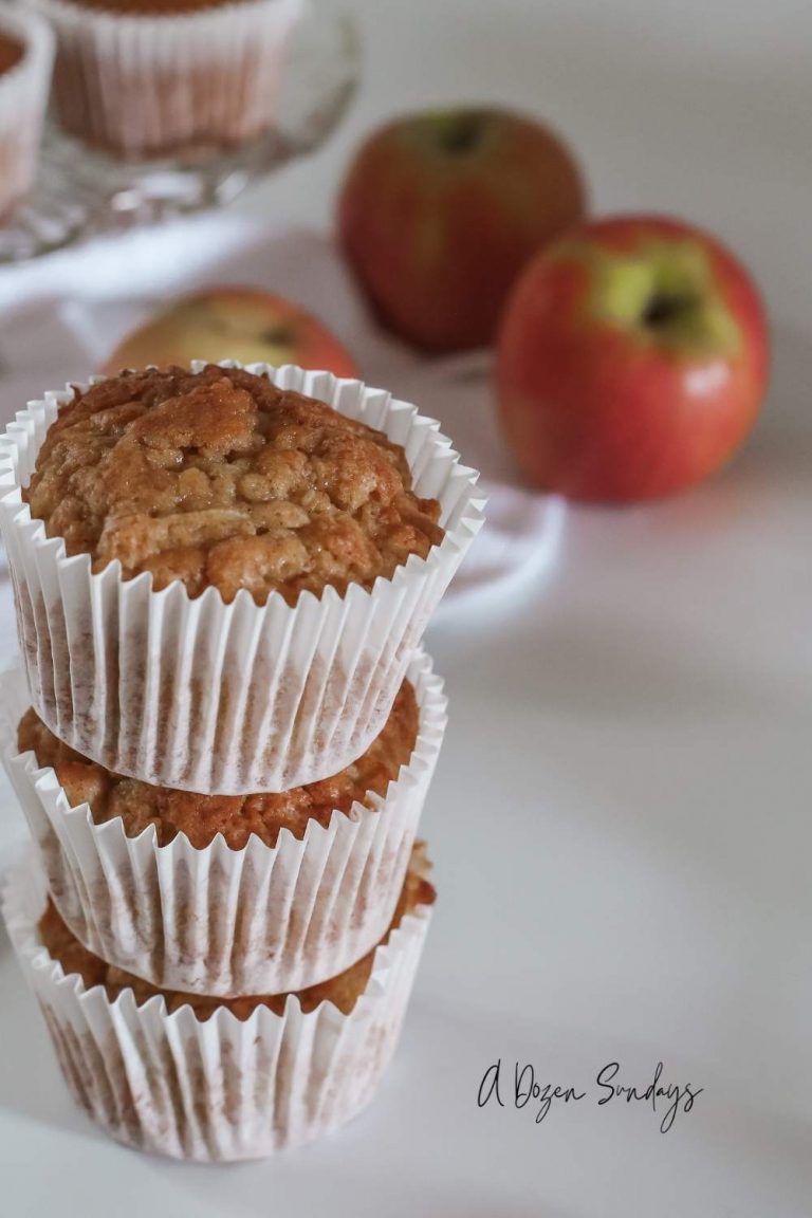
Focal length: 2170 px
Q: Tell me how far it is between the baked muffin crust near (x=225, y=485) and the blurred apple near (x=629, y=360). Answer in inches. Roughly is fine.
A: About 8 in
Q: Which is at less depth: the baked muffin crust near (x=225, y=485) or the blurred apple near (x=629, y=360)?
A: The baked muffin crust
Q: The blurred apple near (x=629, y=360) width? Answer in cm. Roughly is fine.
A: About 7 cm
